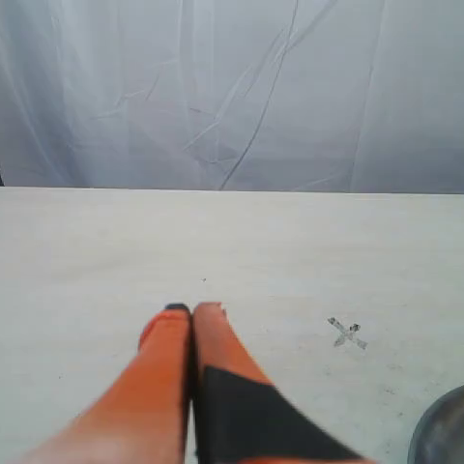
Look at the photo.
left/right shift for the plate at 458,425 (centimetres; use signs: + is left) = -18.3
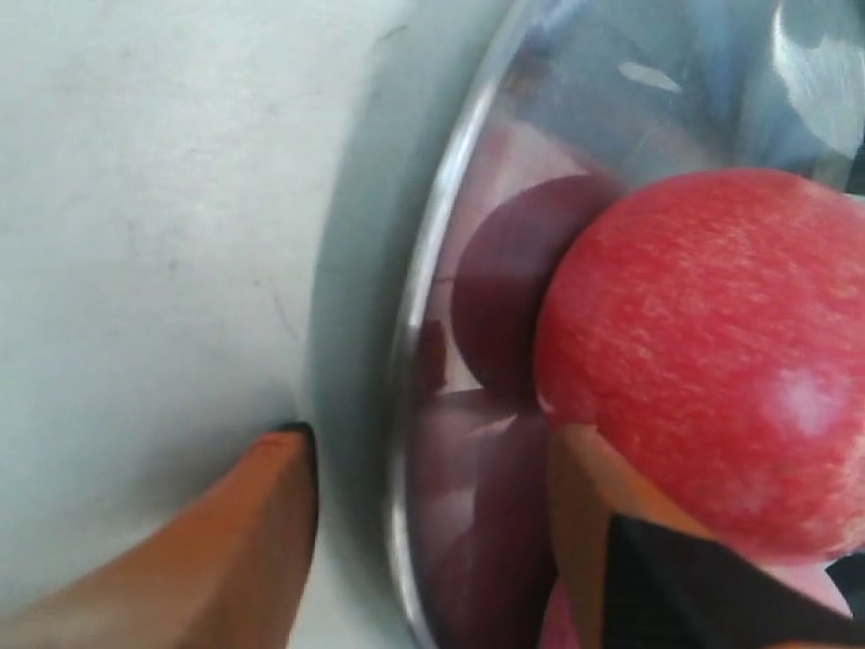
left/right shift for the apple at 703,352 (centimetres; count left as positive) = -4.6
